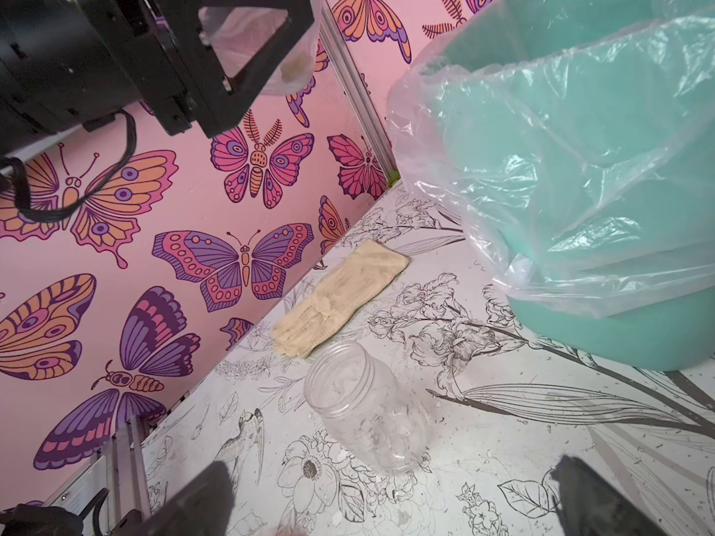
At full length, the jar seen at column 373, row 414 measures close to 13.6 cm.
